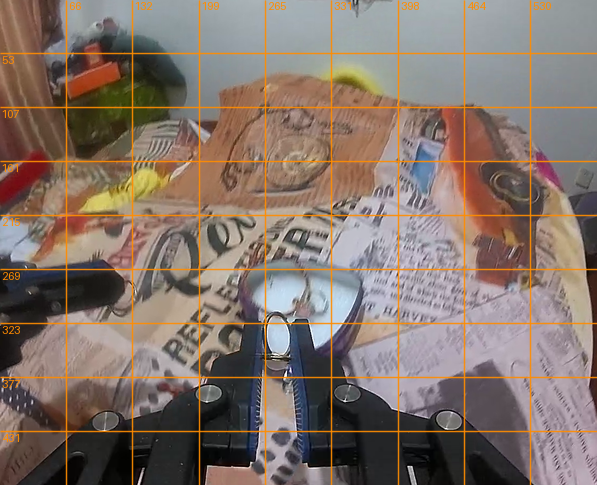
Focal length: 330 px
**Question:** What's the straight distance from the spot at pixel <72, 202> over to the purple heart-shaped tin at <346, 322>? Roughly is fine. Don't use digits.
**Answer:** eighty-six centimetres

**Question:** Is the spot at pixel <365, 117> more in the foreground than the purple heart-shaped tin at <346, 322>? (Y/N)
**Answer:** N

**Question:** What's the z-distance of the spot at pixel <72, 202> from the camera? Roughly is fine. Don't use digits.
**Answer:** seventy-six centimetres

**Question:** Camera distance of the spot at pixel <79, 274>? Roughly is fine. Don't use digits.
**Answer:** thirteen centimetres

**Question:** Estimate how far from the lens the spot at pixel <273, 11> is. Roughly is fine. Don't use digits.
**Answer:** one hundred twenty-two centimetres

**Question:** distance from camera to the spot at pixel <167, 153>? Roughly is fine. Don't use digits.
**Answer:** one hundred one centimetres

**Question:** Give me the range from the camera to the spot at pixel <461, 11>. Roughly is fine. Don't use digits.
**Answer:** ninety-five centimetres

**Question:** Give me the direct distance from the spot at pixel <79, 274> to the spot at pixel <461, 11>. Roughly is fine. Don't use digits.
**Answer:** one hundred forty-five centimetres

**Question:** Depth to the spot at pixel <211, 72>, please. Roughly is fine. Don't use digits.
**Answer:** one hundred fifty-one centimetres

